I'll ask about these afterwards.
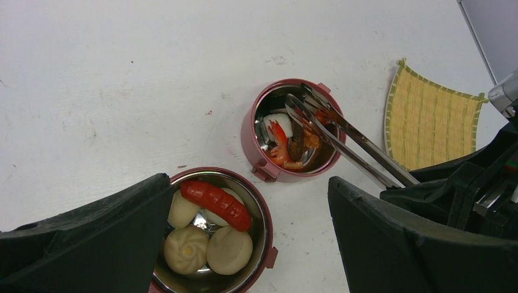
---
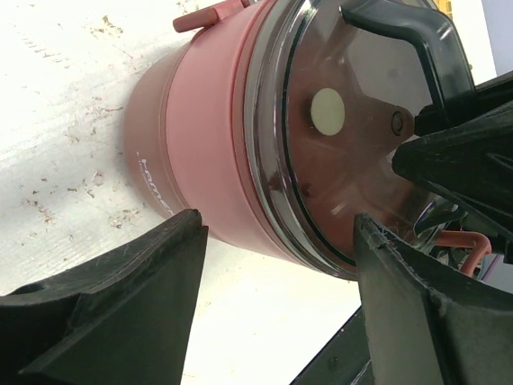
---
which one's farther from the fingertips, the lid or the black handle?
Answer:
The black handle.
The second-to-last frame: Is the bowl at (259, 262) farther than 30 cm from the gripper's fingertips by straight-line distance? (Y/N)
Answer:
N.
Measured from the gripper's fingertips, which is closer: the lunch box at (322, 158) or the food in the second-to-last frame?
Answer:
The food.
